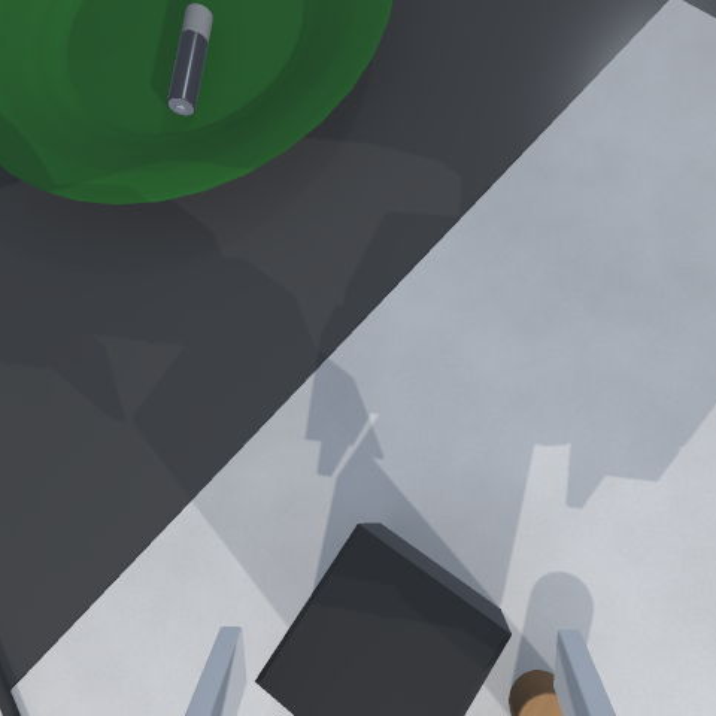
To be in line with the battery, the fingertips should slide 80 millimetres to the left.
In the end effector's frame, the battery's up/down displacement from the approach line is 150 millimetres up.
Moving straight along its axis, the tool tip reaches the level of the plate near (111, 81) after 146 millimetres.
